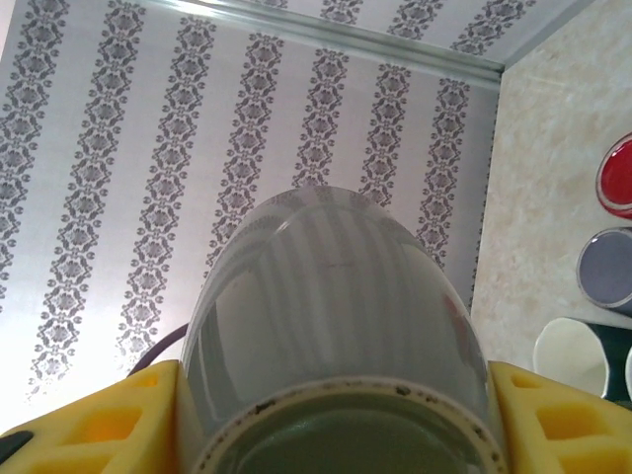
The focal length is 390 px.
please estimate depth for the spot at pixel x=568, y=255 20.2 in
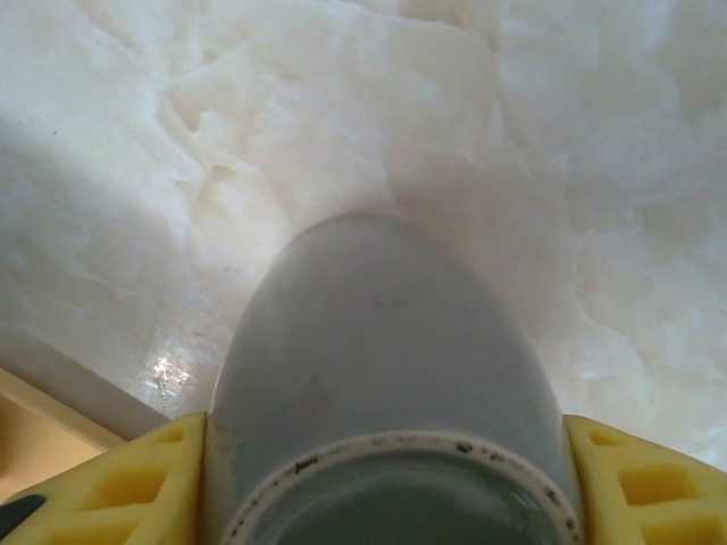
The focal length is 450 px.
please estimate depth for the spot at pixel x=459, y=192 5.9 in
